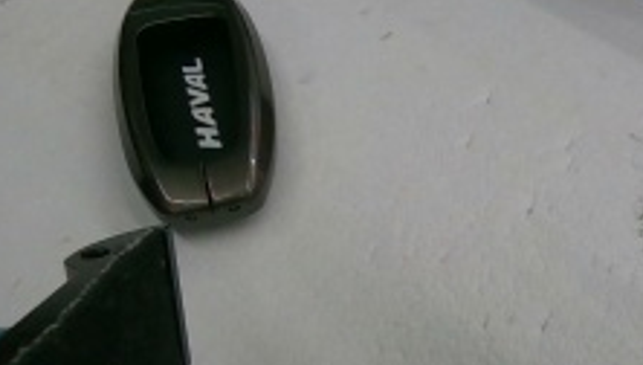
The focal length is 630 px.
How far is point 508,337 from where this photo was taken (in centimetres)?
13.7

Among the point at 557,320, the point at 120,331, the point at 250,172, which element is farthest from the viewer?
the point at 250,172

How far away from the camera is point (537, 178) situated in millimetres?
165

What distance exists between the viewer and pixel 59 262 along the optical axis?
6.36 inches

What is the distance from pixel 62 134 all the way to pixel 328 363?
0.104 meters

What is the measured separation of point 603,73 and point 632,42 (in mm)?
20

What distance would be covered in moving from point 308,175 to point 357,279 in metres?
0.036

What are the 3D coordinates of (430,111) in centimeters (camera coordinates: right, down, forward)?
(3.2, -2.1, 18.5)

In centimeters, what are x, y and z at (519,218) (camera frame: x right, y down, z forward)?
(5.1, 0.9, 15.7)

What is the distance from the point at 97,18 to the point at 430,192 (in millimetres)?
130

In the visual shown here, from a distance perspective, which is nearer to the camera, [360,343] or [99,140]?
[360,343]

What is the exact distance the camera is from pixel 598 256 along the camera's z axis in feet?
0.486

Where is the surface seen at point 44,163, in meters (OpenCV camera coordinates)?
(-0.074, -0.005, 0.183)

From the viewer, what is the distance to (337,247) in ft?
0.515

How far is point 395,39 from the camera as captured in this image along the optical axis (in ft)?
0.680

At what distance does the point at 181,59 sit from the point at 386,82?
0.060 metres

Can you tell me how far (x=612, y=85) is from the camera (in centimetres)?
18.6

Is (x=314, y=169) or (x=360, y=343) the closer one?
(x=360, y=343)

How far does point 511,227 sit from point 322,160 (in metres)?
0.054

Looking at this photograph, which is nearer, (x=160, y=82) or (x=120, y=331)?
(x=120, y=331)

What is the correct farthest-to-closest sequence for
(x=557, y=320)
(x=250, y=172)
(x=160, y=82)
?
(x=160, y=82) > (x=250, y=172) > (x=557, y=320)

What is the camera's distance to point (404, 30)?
0.209 m

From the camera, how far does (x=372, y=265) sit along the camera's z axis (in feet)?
0.501
